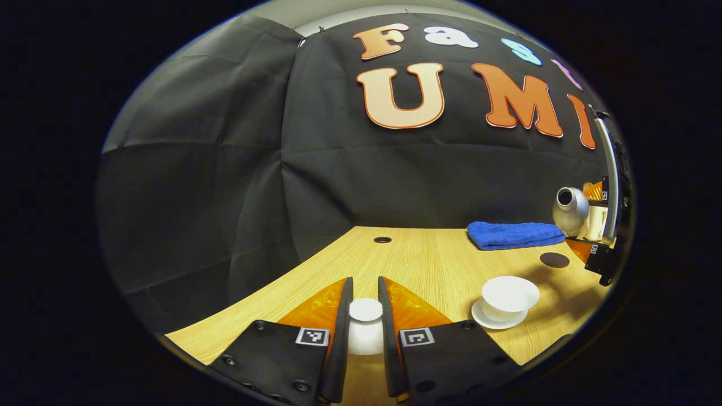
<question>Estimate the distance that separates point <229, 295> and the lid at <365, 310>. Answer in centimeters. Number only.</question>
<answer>57.6</answer>
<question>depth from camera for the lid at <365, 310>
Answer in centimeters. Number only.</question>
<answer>9.4</answer>
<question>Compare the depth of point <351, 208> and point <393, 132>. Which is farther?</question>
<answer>point <351, 208></answer>
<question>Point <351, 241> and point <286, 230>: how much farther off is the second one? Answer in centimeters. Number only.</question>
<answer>11.9</answer>
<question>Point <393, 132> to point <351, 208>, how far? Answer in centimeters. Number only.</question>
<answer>35.3</answer>
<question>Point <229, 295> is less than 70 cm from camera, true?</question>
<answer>yes</answer>
